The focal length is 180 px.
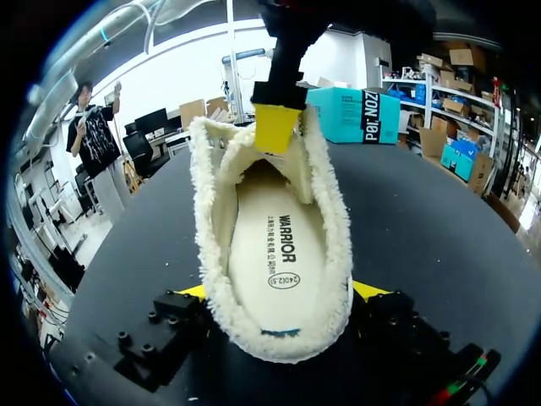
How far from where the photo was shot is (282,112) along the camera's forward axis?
0.079 meters

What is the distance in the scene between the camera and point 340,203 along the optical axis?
82 mm

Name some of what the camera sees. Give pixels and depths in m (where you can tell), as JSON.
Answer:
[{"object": "insole", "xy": [272, 245], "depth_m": 0.109}, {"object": "fleece-lined tongue", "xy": [292, 181]}]

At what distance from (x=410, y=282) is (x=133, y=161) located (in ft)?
8.402

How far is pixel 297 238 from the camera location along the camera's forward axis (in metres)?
0.113

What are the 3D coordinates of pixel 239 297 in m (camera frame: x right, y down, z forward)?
(-0.020, 0.038, 0.076)

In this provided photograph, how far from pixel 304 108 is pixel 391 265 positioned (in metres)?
0.126

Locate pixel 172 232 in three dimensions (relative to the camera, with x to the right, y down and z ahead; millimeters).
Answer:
(-124, 18, 172)

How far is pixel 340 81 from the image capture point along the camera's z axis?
258.8cm

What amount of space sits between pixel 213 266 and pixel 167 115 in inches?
131.22

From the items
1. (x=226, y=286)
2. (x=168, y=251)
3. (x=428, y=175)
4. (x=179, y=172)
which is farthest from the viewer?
(x=179, y=172)

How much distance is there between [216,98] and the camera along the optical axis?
55.07 inches

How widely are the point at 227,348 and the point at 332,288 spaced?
7.1 cm

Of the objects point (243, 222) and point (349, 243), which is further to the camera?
point (243, 222)

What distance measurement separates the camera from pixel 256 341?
4.9 centimetres

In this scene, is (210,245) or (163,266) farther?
(163,266)

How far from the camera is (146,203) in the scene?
23.9cm

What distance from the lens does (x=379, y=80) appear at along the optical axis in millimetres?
2496
